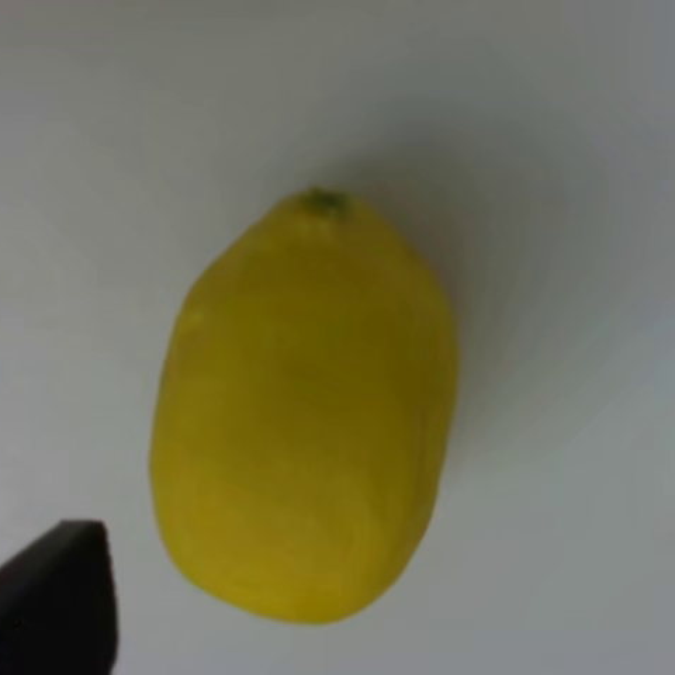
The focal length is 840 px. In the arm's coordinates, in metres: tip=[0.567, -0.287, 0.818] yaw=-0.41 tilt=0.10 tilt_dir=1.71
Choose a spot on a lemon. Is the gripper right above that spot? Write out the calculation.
Lemon: at (303, 415)
Spot straight below the gripper: (416, 463)
Offset right in the image ≈ -0.020 m
Offset up in the image ≈ 0.010 m
Image right, in the arm's axes = (cos(yaw), sin(yaw)) = (cos(-0.41), sin(-0.41)) = (0.917, -0.399)
Image up, in the arm's axes = (-sin(yaw), cos(yaw)) = (0.399, 0.917)
Move = offset right * image right + offset up * image up = -0.020 * (0.917, -0.399) + 0.010 * (0.399, 0.917) = (-0.014, 0.017) m
Target = tip + move = (0.567, -0.287) + (-0.014, 0.017) = (0.553, -0.270) m
Distance to move = sqrt((-0.014)^2 + 0.017^2) = 0.022 m
Lined up (within 0.02 m)? 0.022 >= 0.02, so no
